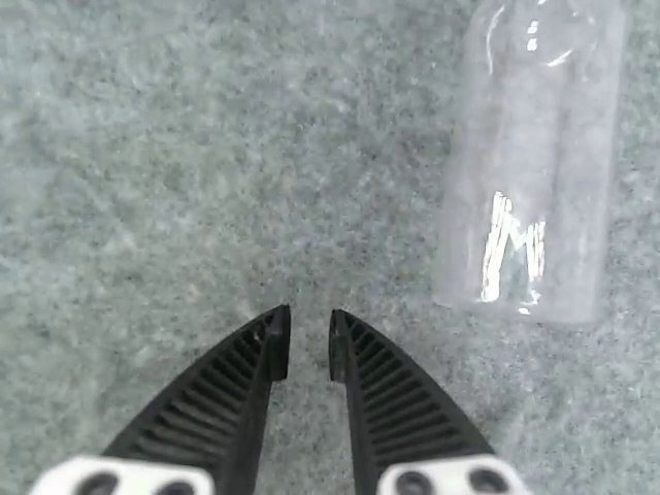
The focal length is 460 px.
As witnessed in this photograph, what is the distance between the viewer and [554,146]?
0.507 ft

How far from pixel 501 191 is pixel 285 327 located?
0.082 meters

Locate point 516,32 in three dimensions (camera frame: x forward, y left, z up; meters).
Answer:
(0.154, -0.058, 0.071)

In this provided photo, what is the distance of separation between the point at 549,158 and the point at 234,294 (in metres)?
0.110

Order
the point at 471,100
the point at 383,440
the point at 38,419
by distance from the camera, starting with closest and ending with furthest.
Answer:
the point at 383,440 → the point at 38,419 → the point at 471,100

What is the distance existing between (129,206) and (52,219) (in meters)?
0.019

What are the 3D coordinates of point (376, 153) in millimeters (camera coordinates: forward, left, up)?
(141, -11, 29)

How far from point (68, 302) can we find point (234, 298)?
4.2cm

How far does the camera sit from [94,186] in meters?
0.124

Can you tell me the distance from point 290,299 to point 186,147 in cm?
5.1

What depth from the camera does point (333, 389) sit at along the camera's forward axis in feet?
0.443

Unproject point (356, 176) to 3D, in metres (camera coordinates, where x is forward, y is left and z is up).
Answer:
(0.139, -0.005, 0.021)

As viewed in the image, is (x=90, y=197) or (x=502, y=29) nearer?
(x=90, y=197)

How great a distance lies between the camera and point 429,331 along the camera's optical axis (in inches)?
5.60

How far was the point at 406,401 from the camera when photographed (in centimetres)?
9.6

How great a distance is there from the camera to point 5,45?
12.2cm

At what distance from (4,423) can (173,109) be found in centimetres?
9.2

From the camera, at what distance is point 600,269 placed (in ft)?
0.514

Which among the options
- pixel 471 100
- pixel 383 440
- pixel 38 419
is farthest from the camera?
pixel 471 100

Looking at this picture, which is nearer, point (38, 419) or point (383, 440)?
point (383, 440)

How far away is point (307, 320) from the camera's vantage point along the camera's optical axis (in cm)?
13.4

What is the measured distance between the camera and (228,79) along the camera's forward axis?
0.437ft

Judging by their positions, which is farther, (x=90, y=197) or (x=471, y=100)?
(x=471, y=100)
